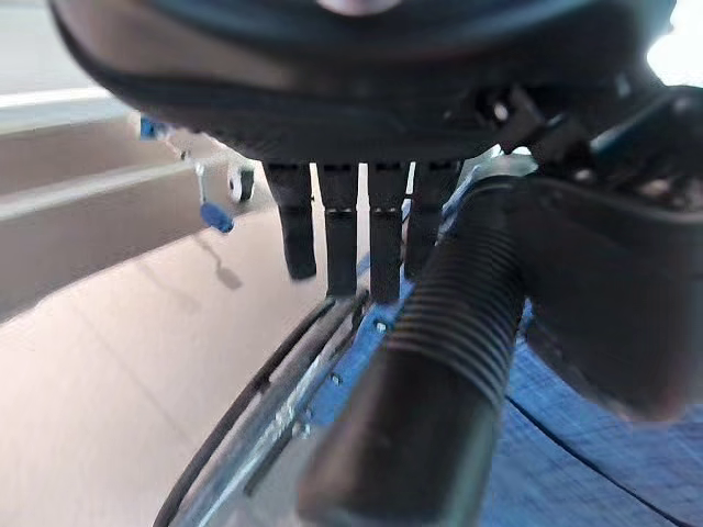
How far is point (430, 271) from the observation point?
0.233 ft

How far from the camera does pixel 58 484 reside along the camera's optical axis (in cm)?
52.3

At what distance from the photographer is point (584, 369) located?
6.3 cm

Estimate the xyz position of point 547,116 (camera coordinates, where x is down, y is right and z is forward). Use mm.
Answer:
(-26, 30, 55)

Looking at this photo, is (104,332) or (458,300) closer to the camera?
(458,300)

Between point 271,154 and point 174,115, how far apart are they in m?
0.020

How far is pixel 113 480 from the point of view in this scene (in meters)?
0.554

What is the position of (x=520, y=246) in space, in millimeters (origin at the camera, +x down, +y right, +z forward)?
(-6, 29, 64)

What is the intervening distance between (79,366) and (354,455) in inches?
31.69

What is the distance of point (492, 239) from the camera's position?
0.070 metres

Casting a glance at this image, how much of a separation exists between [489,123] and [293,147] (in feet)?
0.129

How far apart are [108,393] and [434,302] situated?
0.780 metres

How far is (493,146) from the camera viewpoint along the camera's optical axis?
0.235 feet

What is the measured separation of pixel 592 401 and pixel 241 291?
89.6cm

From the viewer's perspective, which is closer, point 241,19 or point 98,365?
point 241,19

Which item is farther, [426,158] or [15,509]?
[15,509]

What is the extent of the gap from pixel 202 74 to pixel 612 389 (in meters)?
0.088

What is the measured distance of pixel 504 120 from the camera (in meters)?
0.058

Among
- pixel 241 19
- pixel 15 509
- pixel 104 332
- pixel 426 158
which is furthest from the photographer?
pixel 104 332

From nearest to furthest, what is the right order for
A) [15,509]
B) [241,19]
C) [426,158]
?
[241,19], [426,158], [15,509]

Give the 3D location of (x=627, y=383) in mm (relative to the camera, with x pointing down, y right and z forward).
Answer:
(19, 45, 57)

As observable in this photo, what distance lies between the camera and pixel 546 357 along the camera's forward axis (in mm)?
70

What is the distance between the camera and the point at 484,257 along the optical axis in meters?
0.068
